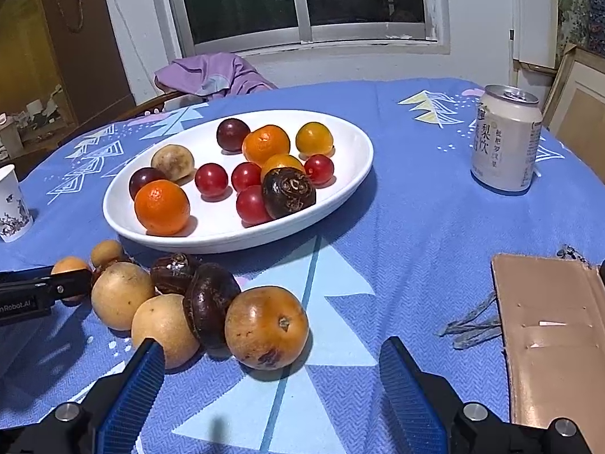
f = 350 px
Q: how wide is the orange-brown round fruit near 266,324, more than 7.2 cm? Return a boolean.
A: false
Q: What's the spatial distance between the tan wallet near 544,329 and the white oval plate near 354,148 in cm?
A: about 23.1 cm
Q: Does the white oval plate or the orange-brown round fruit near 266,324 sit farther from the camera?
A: the white oval plate
